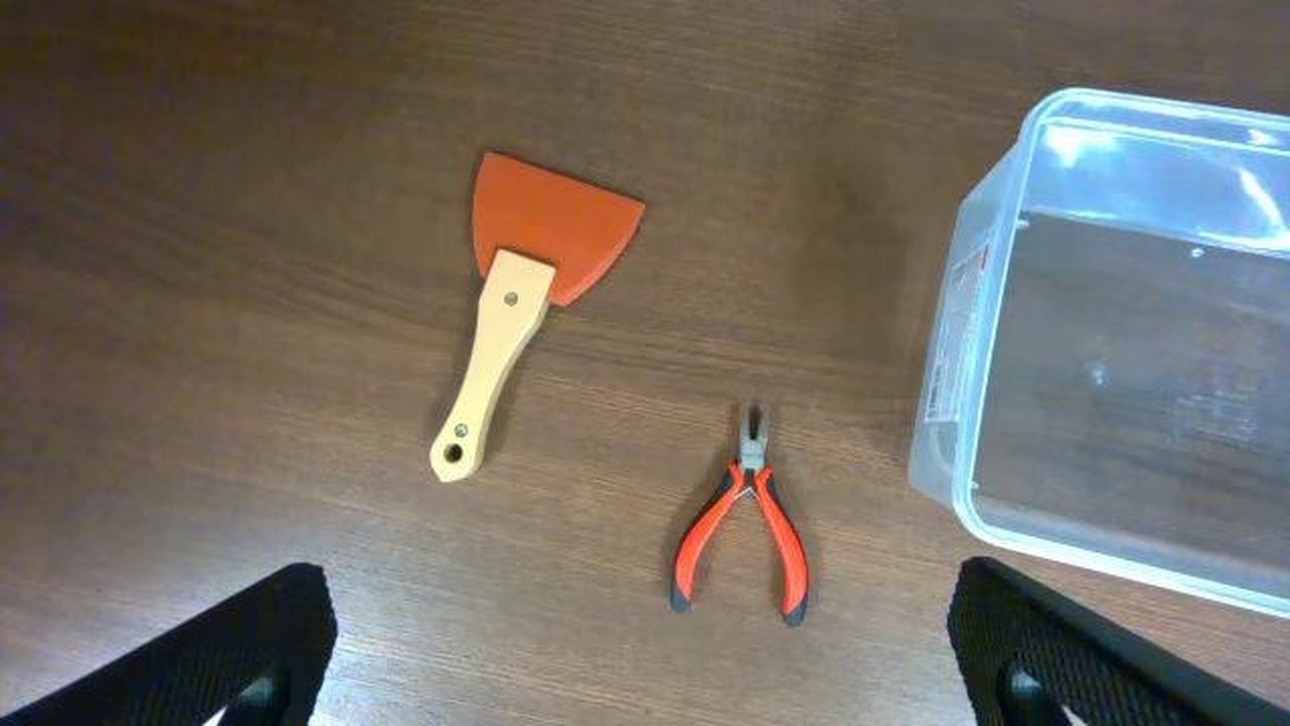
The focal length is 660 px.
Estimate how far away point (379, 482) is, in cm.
37.0
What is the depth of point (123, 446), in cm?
38.5
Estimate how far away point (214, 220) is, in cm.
39.4
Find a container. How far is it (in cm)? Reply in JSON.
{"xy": [1103, 426], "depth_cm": 34.1}
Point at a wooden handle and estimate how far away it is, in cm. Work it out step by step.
Location: (517, 285)
Edge pixels: (454, 480), (528, 258)
Span in pixels = √((528 − 454)² + (480 − 258)²) = 234 px
Actual span ≈ 12.6 cm
Depth = focal length × actual span / span in pixels = 660 × 12.6 / 234 = 35.5 cm
